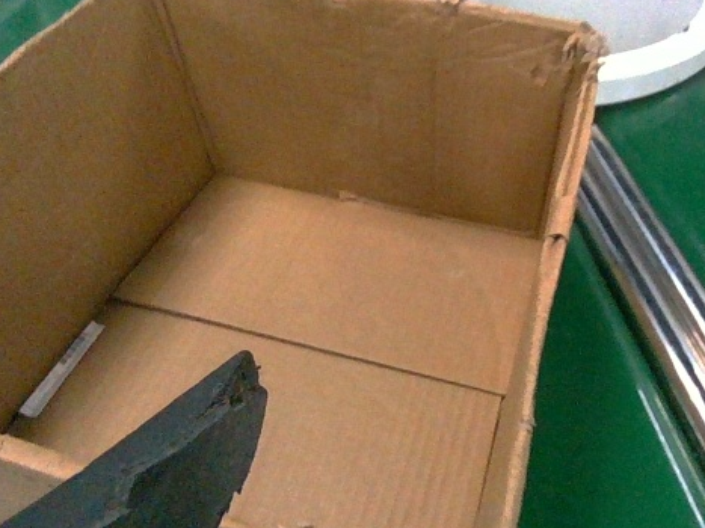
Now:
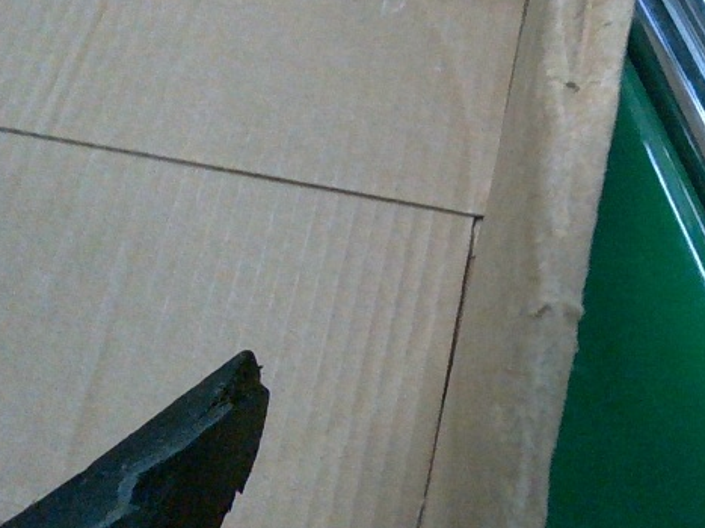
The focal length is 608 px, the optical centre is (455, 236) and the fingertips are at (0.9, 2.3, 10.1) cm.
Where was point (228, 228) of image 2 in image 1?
[349, 393]
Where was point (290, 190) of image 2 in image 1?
[388, 372]
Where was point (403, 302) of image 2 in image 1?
[455, 445]
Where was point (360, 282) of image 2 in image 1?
[428, 431]
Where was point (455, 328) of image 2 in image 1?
[487, 464]
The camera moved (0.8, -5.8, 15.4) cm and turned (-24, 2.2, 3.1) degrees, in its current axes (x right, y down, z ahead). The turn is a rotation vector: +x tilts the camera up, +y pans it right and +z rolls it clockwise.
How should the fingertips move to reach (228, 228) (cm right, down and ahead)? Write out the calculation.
In image 1: (349, 393)
Lens distortion: small
Without the rotation = (349, 393) rotated by (24, -2.2, -3.1) degrees = (328, 140)
Shift in x = 328 - 228 = 100 px
Pixels from centre = 328 - 455 = -127 px
Depth = (focal length * move right - pixels from centre * move ahead) / shift = (608 * 0.8 - (-127) * 15.4) / 100 = (486.4 - (-1955.8)) / 100 = 2442.2 / 100 = 24.4 cm
Right of the camera = (x - centre x) * depth / focal length = (228 - 455) * 24.4 / 608 = -9.1 cm
Down from the camera = (y - centre y) * depth / focal length = (228 - 236) * 24.4 / 608 = -0.3 cm
From the fingertips = (right, down, depth) - fingertips = (-9.1, -0.3, 24.4) - (0.9, 2.3, 10.1) = (-10.0, -2.6, 14.3) cm
Between the fingers? no
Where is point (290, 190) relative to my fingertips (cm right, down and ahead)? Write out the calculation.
In image 1: (388, 372)
Lens distortion: small
Without the rotation = (388, 372) rotated by (24, -2.2, -3.1) degrees = (365, 118)
Shift in x = 365 - 290 = 75 px
Pixels from centre = 365 - 455 = -90 px
Depth = (focal length * move right - pixels from centre * move ahead) / shift = (608 * 0.8 - (-90) * 15.4) / 75 = (486.4 - (-1386)) / 75 = 1872.4 / 75 = 25.0 cm
Right of the camera = (x - centre x) * depth / focal length = (290 - 455) * 25.0 / 608 = -6.8 cm
Down from the camera = (y - centre y) * depth / focal length = (190 - 236) * 25.0 / 608 = -1.9 cm
From the fingertips = (right, down, depth) - fingertips = (-6.8, -1.9, 25.0) - (0.9, 2.3, 10.1) = (-7.7, -4.2, 14.9) cm
Between the fingers? no
